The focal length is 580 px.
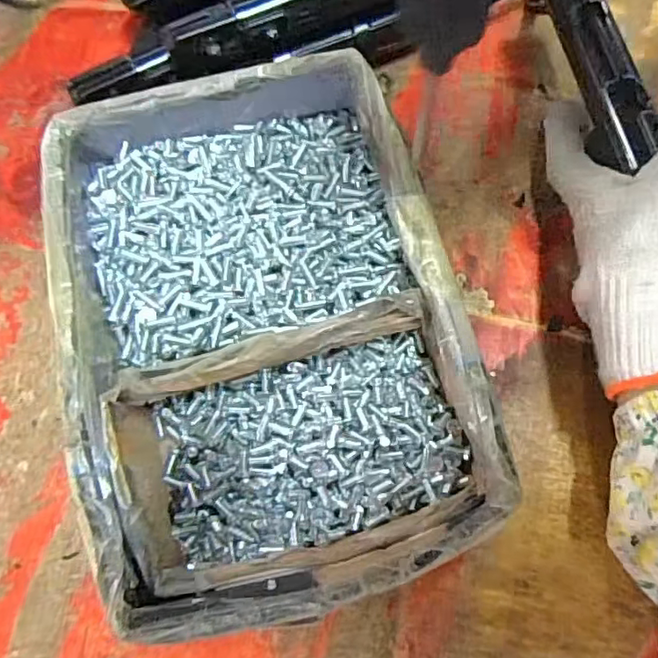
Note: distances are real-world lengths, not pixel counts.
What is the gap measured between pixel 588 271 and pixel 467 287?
0.073 m

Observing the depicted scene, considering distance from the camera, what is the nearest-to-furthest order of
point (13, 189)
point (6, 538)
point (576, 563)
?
point (576, 563), point (6, 538), point (13, 189)

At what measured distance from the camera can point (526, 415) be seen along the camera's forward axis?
0.295 meters

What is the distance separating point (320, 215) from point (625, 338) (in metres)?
0.168

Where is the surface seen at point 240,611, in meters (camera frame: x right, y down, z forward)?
(-0.032, 0.106, 0.221)

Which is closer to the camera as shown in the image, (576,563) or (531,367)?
(576,563)

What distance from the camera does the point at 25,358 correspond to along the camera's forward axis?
12.98 inches

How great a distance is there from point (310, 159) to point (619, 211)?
0.164 metres

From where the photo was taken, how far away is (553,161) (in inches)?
12.25

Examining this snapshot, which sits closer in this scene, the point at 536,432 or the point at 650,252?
the point at 650,252

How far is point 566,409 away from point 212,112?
0.252 meters

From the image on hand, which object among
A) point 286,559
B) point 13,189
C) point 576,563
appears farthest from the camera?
point 13,189

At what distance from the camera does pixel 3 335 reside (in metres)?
0.336

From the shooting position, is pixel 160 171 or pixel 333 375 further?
pixel 160 171

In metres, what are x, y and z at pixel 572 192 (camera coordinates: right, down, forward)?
(0.126, -0.070, 0.288)

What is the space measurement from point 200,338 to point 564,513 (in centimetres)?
20.0

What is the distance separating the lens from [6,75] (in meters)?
0.401

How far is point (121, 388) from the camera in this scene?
26.2 cm

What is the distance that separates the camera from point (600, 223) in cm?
25.8

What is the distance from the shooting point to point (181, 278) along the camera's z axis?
0.992 ft

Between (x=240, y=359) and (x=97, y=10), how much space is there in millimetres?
305

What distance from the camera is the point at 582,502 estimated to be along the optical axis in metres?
0.277

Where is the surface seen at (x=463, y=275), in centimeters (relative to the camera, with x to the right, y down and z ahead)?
(7.8, -3.1, 32.5)
